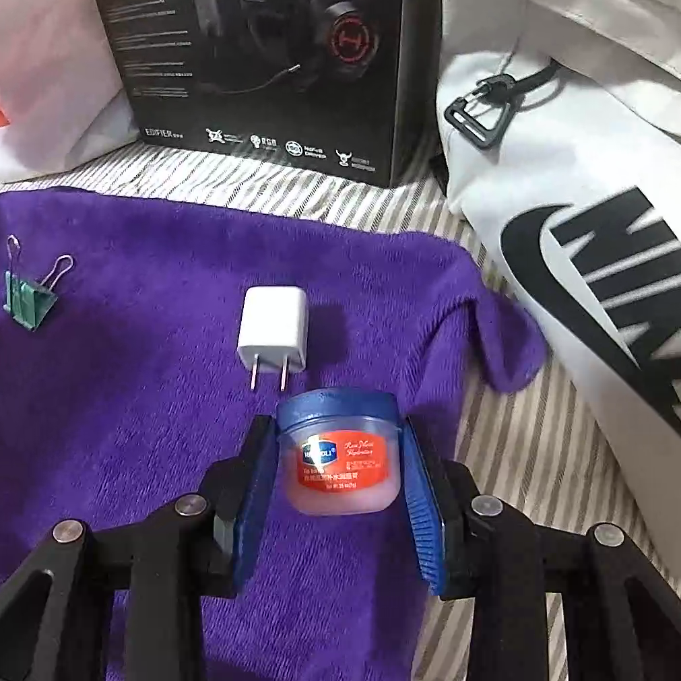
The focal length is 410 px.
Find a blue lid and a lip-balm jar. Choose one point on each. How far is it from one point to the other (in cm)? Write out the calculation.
Blue lid: pixel (316, 405), depth ≈ 11.2 cm
Lip-balm jar: pixel (339, 439), depth ≈ 10.7 cm
Difference across the image ≈ 1.0 cm
Depth difference = 11.2 − 10.7 = 0.5 cm
Total distance = √(difference across the image² + depth difference²) = √(1.0² + 0.5²) = 1.1 cm
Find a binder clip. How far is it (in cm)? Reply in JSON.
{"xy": [28, 302], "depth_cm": 19.1}
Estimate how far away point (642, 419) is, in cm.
12.1
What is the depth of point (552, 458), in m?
0.162
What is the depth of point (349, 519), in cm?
14.8
